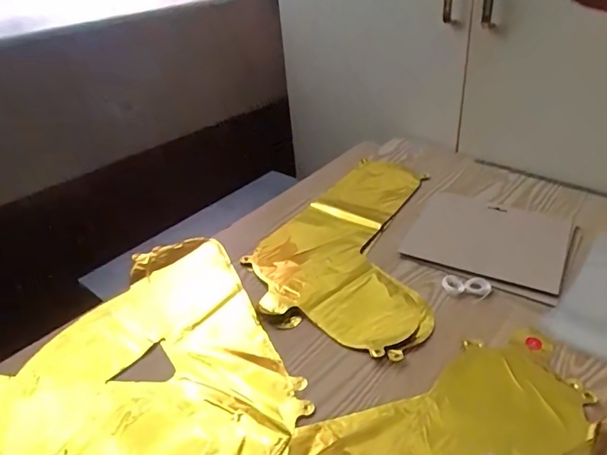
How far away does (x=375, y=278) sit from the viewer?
0.57m

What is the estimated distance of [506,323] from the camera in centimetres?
49.4

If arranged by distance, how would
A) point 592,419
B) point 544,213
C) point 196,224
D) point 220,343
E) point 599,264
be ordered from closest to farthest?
point 592,419 < point 220,343 < point 599,264 < point 544,213 < point 196,224

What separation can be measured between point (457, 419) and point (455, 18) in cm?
64.3

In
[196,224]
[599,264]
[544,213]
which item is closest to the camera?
[599,264]

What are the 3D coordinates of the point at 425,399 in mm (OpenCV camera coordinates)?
(113, 159, 425)

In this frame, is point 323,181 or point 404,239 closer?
point 404,239

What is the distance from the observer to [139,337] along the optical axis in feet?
1.71

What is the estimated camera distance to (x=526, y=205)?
67.7cm

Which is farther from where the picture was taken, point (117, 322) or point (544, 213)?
point (544, 213)

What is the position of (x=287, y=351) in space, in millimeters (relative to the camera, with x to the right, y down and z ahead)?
(-17, 132, 490)

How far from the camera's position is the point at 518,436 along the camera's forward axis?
0.38 meters

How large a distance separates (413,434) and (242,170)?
0.82 meters

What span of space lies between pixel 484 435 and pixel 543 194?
1.451 feet

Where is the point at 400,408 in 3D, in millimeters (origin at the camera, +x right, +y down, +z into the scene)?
(89, 166, 421)

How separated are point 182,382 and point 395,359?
216 millimetres

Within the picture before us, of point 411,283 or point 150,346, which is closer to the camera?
point 150,346

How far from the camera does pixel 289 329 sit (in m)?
0.52

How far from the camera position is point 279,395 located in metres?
0.44

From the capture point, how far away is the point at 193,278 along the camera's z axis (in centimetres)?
59.4

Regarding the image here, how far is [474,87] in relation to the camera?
80.0 centimetres

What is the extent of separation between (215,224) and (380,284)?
34.1cm

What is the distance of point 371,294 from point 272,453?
0.22 m
